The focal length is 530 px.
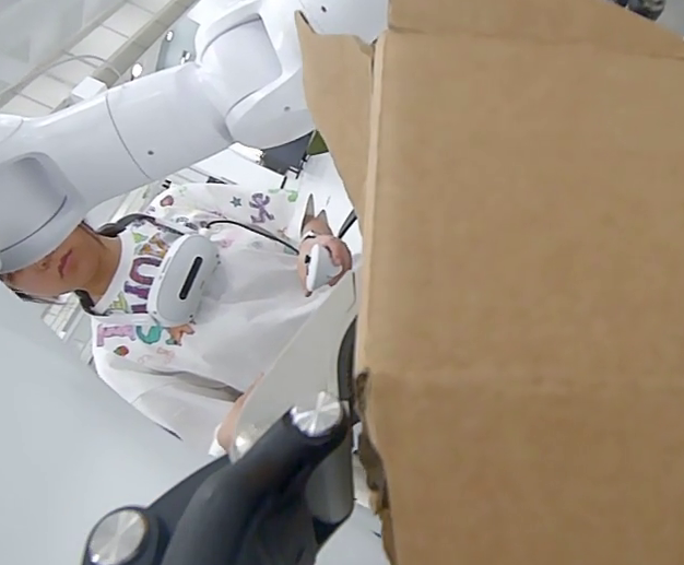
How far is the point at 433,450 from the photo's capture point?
0.061 metres

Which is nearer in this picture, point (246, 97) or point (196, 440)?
point (246, 97)

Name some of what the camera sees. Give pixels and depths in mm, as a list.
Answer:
- carton (647, 369): 64 mm

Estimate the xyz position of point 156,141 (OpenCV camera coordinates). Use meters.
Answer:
(-0.172, -0.133, 0.497)

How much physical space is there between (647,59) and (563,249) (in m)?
0.057

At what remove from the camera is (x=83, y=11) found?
611.0cm

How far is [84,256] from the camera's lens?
886 mm

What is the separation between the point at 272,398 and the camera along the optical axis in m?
0.092

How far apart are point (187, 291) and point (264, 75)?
54.0 centimetres

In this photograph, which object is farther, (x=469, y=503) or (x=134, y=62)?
(x=134, y=62)

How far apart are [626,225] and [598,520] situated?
4.5 centimetres

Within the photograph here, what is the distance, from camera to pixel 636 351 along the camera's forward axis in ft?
0.215

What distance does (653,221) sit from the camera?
0.079 m

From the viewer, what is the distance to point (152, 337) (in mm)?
919

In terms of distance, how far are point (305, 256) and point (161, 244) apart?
0.248m

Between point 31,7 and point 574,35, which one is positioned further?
point 31,7

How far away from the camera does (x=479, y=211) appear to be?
0.081m

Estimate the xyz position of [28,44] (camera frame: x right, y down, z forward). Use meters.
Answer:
(-3.360, -2.561, 5.719)
